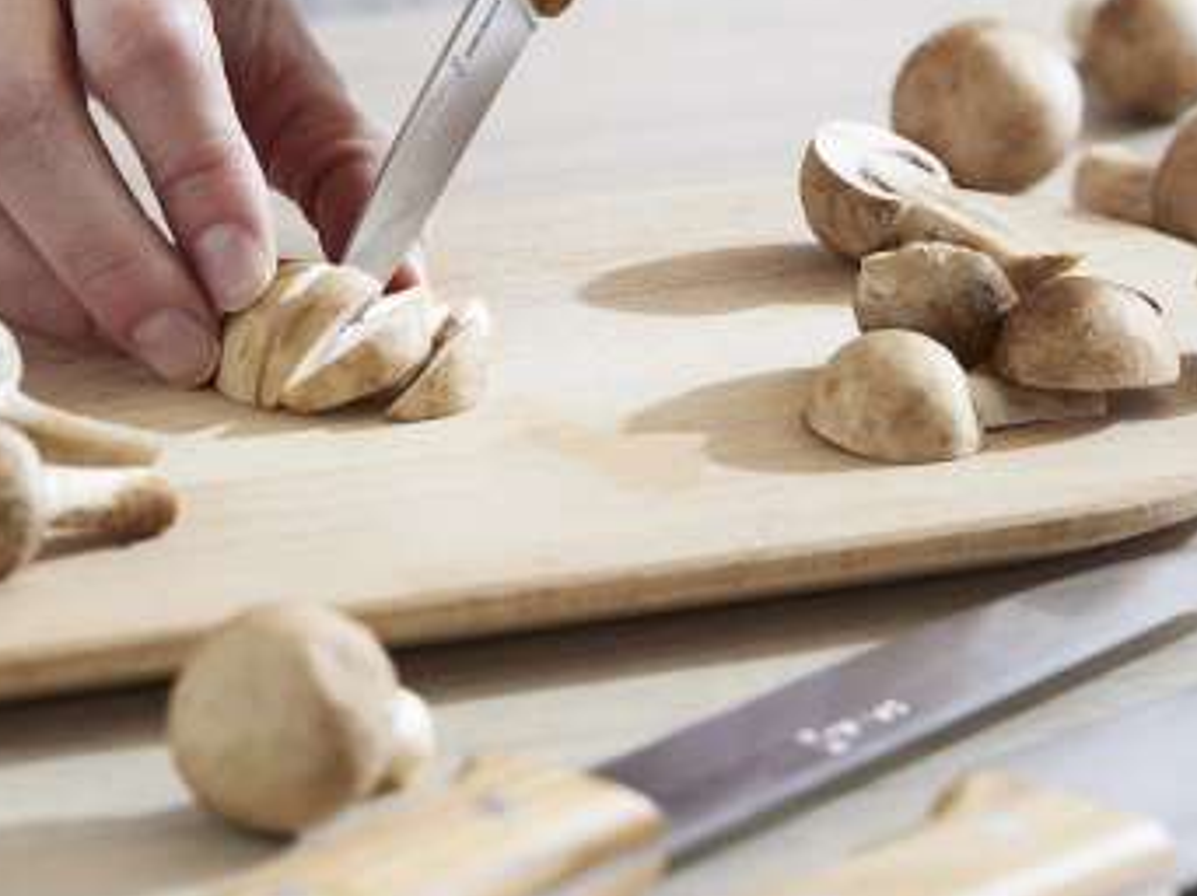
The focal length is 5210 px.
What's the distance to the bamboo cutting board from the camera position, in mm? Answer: roughly 913 mm
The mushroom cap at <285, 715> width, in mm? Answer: roughly 37 mm
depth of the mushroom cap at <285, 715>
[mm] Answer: roughly 798 mm
